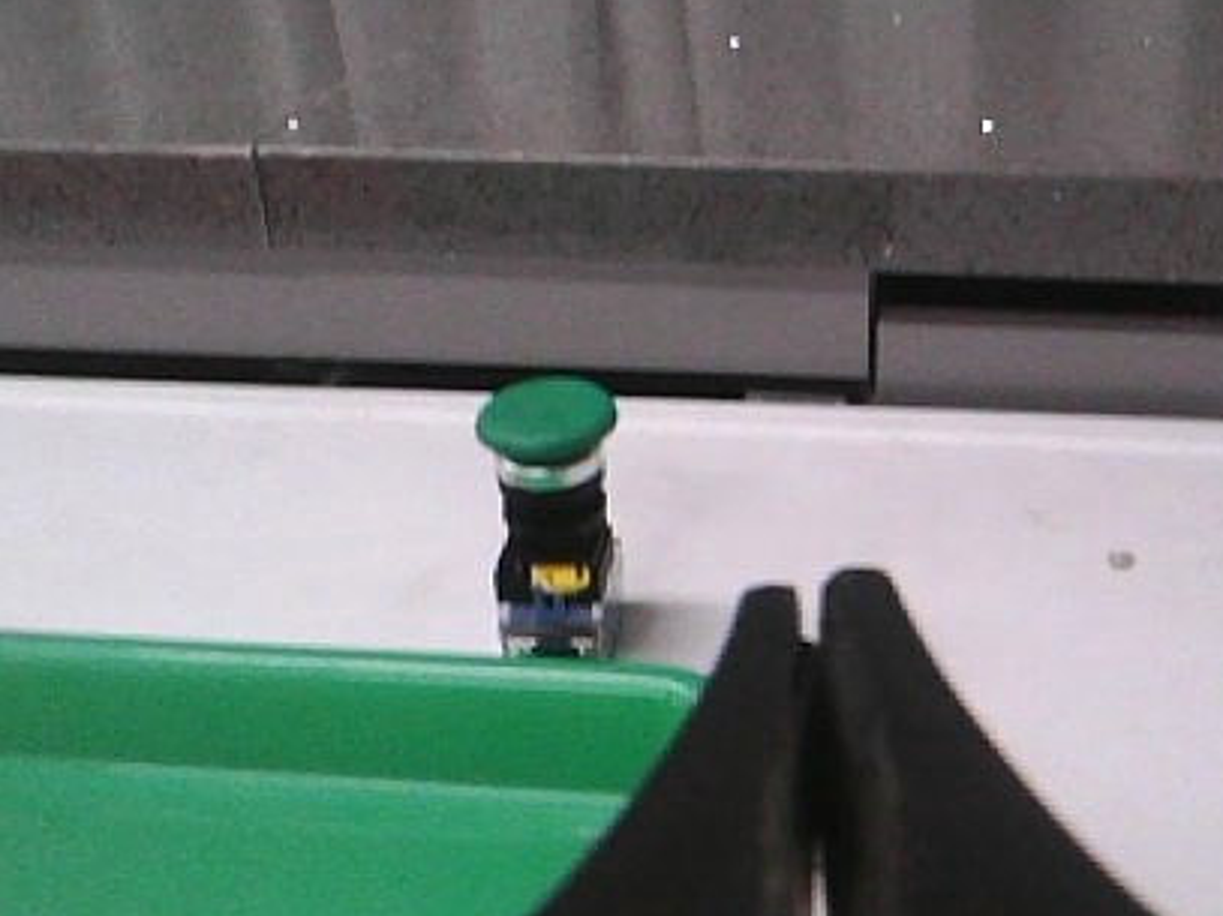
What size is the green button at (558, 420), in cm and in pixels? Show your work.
Actual size: about 3.6 cm
Edges: (479, 420), (614, 420)
Apparent size = 614 - 479 = 135 px
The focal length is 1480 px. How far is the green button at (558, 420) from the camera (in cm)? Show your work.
Distance from the camera = focal length * actual size / apparent size = 1480 * 3.6 / 135 = 39.5 cm
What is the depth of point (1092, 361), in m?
0.552
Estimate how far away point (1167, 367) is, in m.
0.550
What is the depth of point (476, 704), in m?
0.377
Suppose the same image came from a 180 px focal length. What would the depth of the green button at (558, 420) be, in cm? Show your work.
Distance from the camera = focal length * actual size / apparent size = 180 * 3.6 / 135 = 4.8 cm
